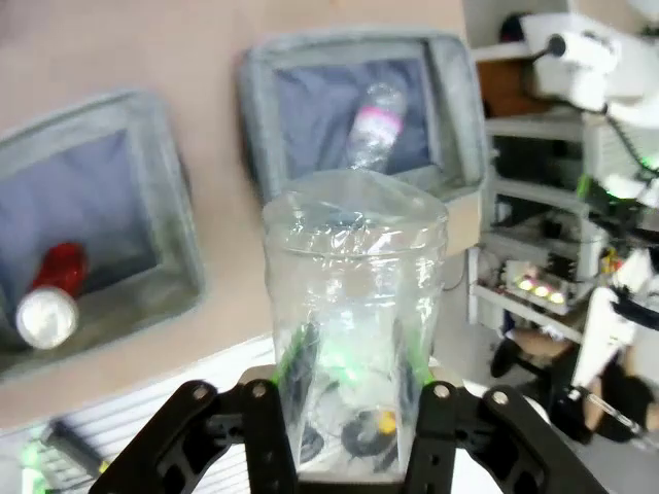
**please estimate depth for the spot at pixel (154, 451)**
7.9 cm.

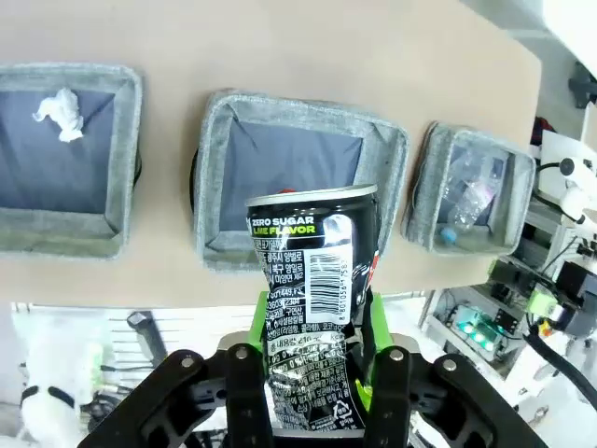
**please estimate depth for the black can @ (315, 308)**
12.1 cm.

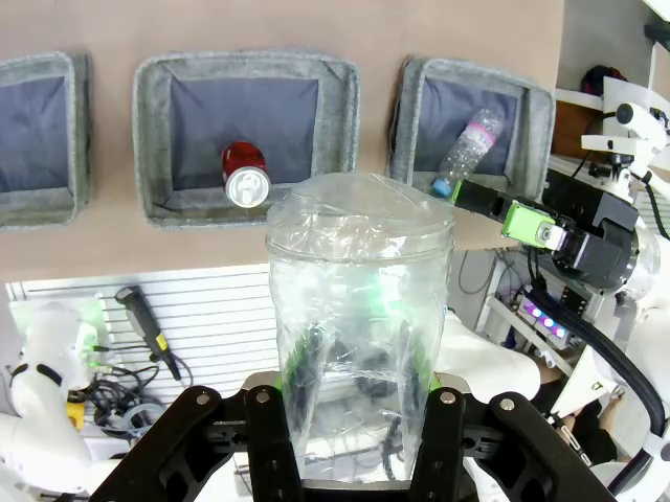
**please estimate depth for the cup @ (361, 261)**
9.3 cm.

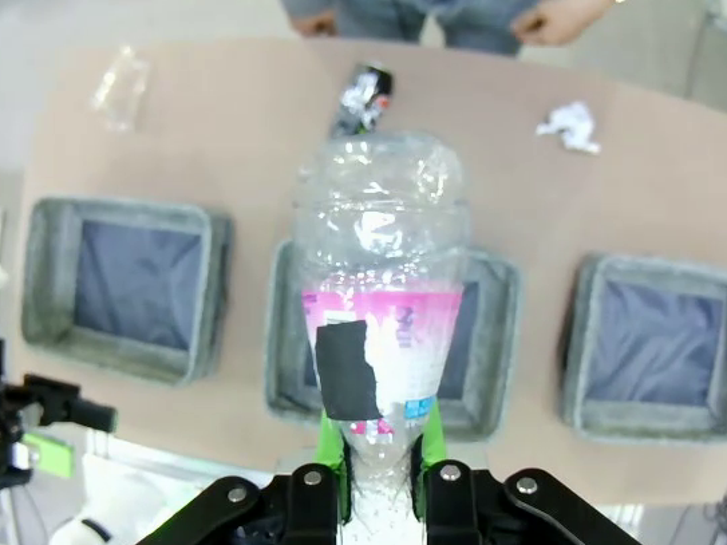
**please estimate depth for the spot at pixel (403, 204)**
10.7 cm.

